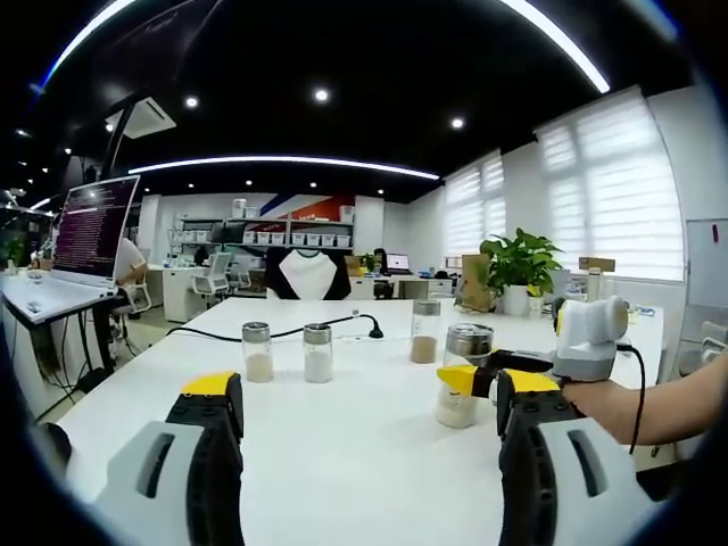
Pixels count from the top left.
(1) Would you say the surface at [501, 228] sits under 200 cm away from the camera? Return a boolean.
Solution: False
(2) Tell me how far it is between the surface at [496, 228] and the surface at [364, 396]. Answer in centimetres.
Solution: 328 cm
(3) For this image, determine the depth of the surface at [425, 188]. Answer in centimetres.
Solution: 488 cm
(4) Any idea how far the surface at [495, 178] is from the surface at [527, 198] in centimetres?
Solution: 72 cm
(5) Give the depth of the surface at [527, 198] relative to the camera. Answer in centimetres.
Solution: 238 cm
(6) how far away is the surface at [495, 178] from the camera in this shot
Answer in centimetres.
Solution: 293 cm
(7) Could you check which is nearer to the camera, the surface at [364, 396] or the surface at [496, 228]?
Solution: The surface at [364, 396]
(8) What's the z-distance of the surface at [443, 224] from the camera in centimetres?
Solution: 434 cm
